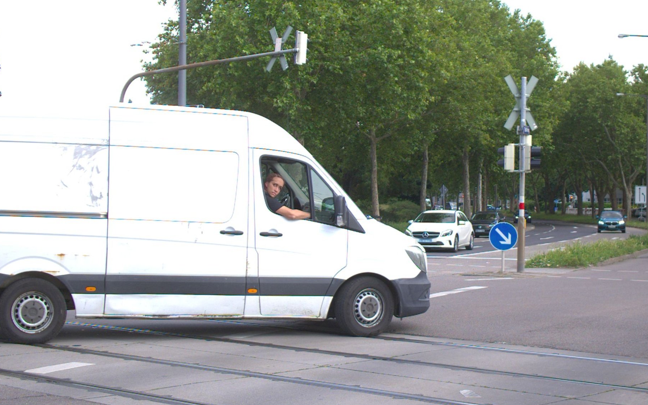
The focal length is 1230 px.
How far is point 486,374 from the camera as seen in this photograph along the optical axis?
11185mm

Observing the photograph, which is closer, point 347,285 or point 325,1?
point 347,285

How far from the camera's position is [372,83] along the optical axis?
5139 centimetres

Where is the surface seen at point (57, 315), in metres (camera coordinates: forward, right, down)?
(12.76, -2.78, 1.16)

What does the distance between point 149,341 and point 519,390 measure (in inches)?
180

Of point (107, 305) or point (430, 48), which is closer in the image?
point (107, 305)

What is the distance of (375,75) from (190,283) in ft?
110

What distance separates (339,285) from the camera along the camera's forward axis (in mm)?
13588

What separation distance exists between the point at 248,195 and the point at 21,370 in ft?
11.5

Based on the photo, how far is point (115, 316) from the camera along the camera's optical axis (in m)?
12.9

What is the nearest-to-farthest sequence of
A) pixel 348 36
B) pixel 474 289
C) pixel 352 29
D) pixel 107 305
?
pixel 107 305
pixel 474 289
pixel 348 36
pixel 352 29

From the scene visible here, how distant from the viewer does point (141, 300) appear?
1297cm

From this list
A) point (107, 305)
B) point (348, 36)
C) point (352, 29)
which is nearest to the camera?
point (107, 305)

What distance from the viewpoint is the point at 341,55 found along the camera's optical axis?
153ft

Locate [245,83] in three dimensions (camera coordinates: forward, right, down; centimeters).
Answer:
(4554, -293, -438)

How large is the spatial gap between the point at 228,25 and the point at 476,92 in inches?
737

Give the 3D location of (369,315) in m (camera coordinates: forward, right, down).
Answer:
(13.76, 0.51, 1.26)

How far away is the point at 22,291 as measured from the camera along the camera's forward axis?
12659mm

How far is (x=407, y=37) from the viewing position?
4669 centimetres

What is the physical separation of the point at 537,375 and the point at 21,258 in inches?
211

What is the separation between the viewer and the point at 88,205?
504 inches

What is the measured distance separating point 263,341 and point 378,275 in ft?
4.97
